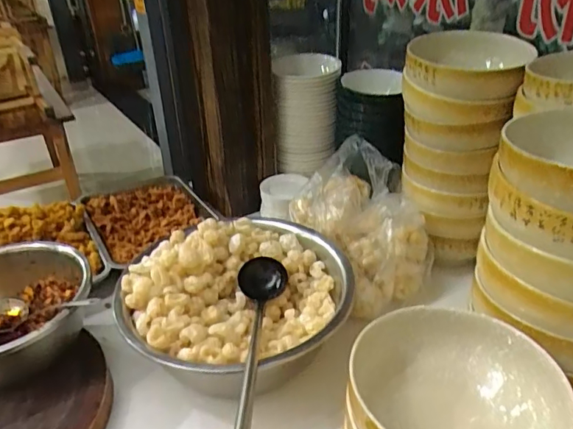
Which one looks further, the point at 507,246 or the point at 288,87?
the point at 288,87

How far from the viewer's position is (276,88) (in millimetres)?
1040

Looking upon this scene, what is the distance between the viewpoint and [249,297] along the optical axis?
784mm

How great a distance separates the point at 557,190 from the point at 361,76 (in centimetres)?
69.1

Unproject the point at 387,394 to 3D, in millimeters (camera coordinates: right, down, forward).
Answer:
(111, 200, 534)

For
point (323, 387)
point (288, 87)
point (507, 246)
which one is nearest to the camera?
point (507, 246)

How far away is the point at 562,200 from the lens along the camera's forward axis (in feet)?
1.411

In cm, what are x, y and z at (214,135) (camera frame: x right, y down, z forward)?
(-15.2, -16.8, 102.0)

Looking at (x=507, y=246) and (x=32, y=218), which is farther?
(x=32, y=218)

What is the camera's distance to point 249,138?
1084 mm

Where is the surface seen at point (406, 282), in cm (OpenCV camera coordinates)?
(21.0, 11.8, 84.2)

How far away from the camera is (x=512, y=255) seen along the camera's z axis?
0.526 metres

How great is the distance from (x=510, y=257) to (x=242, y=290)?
42.6 cm

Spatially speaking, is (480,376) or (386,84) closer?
(480,376)

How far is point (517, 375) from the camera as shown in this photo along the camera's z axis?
51.3cm

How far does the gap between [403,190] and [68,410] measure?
2.201 ft

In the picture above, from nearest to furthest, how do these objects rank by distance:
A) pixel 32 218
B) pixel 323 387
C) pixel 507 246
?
pixel 507 246, pixel 323 387, pixel 32 218

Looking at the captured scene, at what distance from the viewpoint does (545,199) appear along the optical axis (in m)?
0.445

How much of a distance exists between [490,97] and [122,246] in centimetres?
75.7

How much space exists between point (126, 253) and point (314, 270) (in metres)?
0.389

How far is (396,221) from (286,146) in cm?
33.7

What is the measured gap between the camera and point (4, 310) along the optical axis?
80.1 cm

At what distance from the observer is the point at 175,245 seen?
0.802 meters
